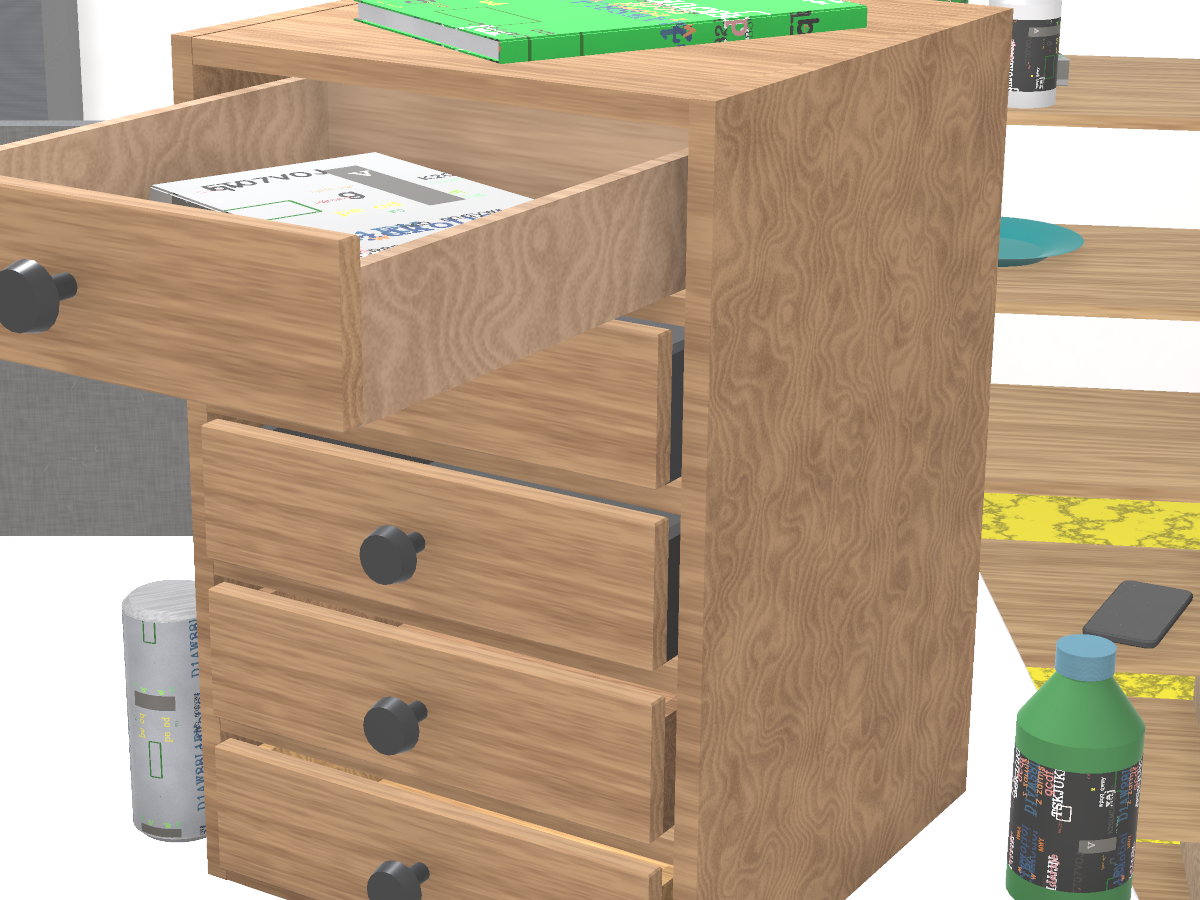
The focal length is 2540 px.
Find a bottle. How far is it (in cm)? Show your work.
Location: (1076, 781)
Edges: (1013, 764), (1141, 773)
Span in pixels = √((1141 − 1013)² + (773 − 764)²) = 128 px
Actual span ≈ 6.4 cm
Depth = focal length × actual span ÷ span in pixels = 2540 × 6.4 ÷ 128 = 127.0 cm
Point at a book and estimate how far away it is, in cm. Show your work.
Location: (600, 23)
Edges: (394, 32), (817, 32)
Span in pixels = 817 − 394 = 423 px
Actual span ≈ 20.1 cm
Depth = focal length × actual span ÷ span in pixels = 2540 × 20.1 ÷ 423 = 120.7 cm
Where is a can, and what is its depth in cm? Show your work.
Location: (164, 710)
Edges: (157, 581), (169, 841)
Span in pixels = √((169 − 157)² + (841 − 581)²) = 260 px
Actual span ≈ 14.0 cm
Depth = focal length × actual span ÷ span in pixels = 2540 × 14.0 ÷ 260 = 136.8 cm
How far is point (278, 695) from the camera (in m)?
1.252
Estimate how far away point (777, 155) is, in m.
1.099
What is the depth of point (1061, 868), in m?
1.285
